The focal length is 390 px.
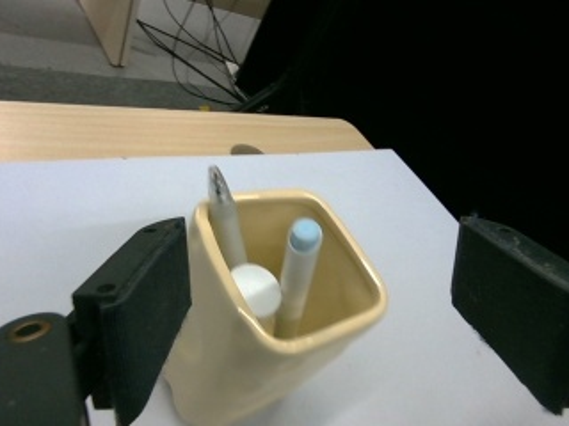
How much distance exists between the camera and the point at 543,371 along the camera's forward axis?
0.071m

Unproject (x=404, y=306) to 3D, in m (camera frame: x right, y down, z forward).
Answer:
(0.113, 0.088, 0.362)

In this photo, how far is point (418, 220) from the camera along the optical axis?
0.478 meters

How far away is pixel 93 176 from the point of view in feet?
1.000

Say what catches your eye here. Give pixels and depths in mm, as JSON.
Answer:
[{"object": "grey pen", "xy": [226, 217], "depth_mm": 175}]

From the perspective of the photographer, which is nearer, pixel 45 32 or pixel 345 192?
pixel 345 192

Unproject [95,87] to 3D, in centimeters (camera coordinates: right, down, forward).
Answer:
(-73.1, -48.5, 149.9)

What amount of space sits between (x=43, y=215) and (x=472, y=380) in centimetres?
36.7

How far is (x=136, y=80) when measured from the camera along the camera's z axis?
164.9 centimetres

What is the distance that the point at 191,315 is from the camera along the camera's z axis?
0.179m

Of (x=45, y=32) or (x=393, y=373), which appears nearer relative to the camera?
(x=393, y=373)

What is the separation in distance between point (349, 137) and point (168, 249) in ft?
1.768

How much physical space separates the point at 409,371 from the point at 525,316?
267 mm

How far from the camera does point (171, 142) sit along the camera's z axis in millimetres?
408

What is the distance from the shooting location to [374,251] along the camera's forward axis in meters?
0.399

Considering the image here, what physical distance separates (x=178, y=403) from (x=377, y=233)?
0.279 m

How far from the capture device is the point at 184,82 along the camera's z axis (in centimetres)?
181.2

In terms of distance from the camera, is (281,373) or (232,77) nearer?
(281,373)
